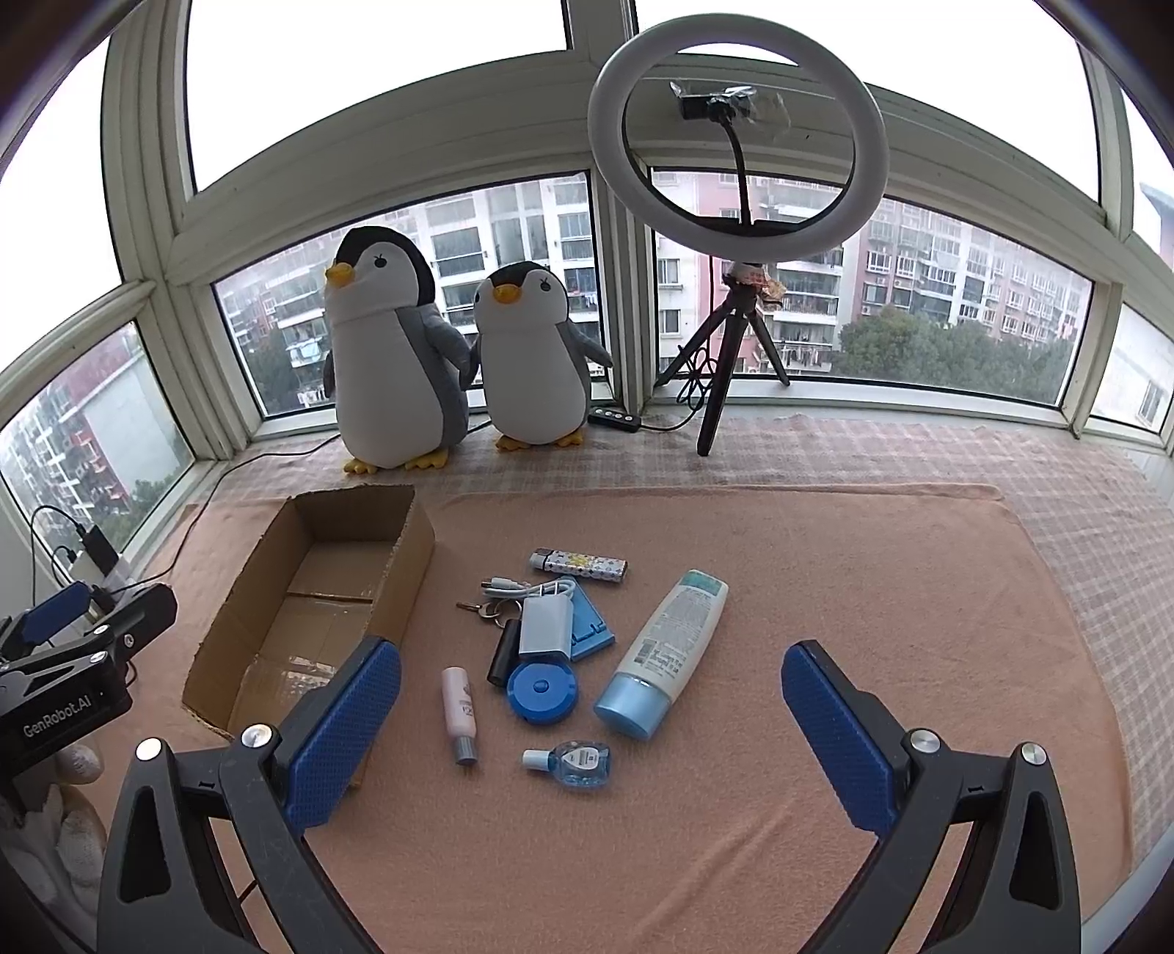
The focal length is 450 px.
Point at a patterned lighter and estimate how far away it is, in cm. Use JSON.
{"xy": [579, 565], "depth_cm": 37.7}
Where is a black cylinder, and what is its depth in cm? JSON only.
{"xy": [503, 649], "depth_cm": 31.6}
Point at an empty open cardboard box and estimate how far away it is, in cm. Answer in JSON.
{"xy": [412, 543], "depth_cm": 36.4}
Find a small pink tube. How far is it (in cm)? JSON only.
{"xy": [459, 712], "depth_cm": 27.6}
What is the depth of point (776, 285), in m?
0.434
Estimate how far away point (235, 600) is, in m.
0.311
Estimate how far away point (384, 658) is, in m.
0.097
